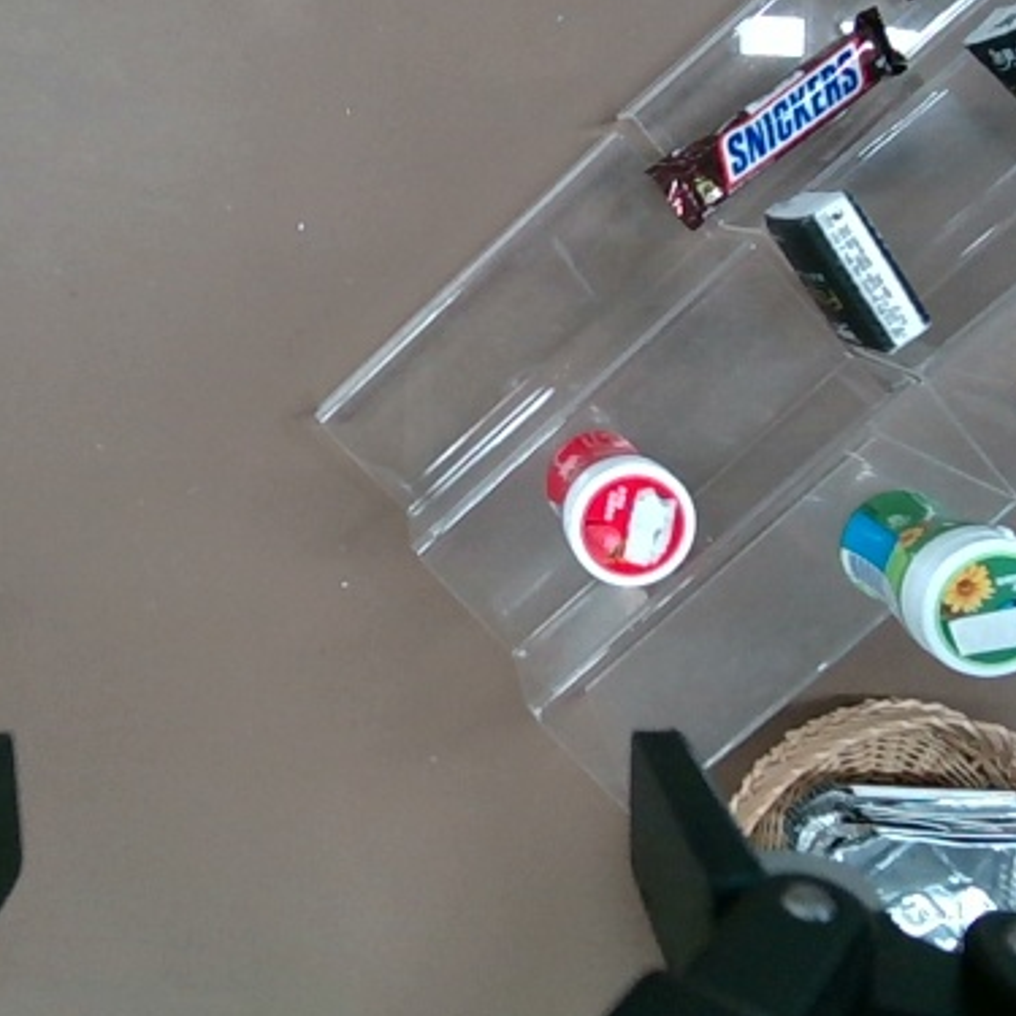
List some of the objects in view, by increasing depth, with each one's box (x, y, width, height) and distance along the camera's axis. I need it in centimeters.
1. white cup with red lid: [547, 428, 149, 160]; 40.7 cm
2. chocolate candy bar: [764, 192, 165, 160]; 44.1 cm
3. chocolate candy bar: [648, 8, 257, 220]; 50.8 cm

